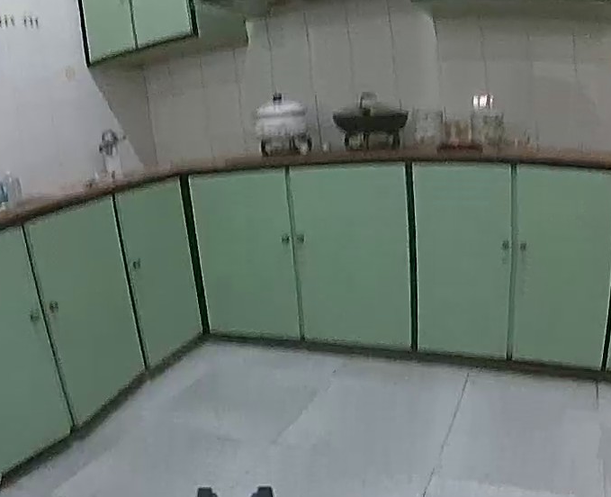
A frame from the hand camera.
Q1. Which is nearest the camera out of the point at 275,211 and the point at 502,247?
A1. The point at 502,247

Q2. Distance of the point at 141,43 from the lens?
A2. 220 cm

Q3. Which is nearer in depth, the point at 453,302 or the point at 174,112?
A3. The point at 453,302

Q4. Depth of the point at 225,61 from the viewer?
A4. 253 cm

Q5. Checking: how far is the point at 510,158 from my camera right now?
A5. 169 cm

